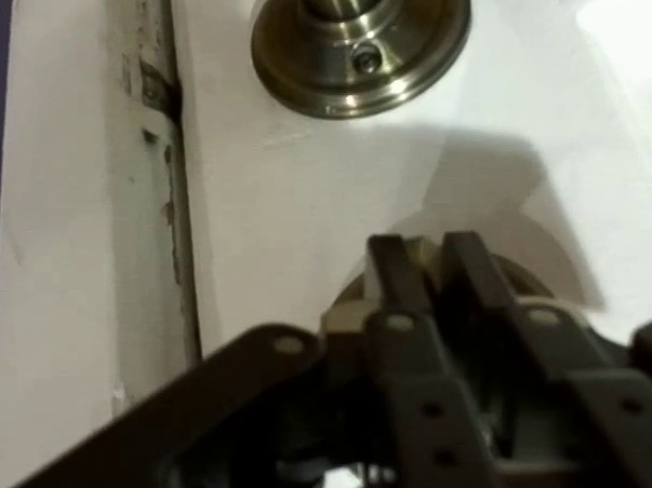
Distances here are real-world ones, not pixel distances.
Input: Kindly provide the distance between the point at 292,45 and the point at 587,49.
Output: 83 mm
Input: Kindly provide the distance between the point at 255,263 and the point at 314,203.
Output: 23 mm
Input: Kindly provide the distance between the point at 185,263 and the point at 88,8.
Output: 96 mm
Input: For the point at 88,8 and the point at 587,49, whose distance to the camera is larger?
Output: the point at 88,8
Input: Quick sanity check: the point at 314,203 more than 400 mm out from the camera? (Y/N)
Output: N
Input: Which is closer to the camera if you compare the point at 465,245 and the point at 292,45?
Output: the point at 465,245
Input: Guess how far the point at 255,263 is from the lens.
Output: 217 mm
Input: depth from camera for the point at 185,263
Output: 226 mm
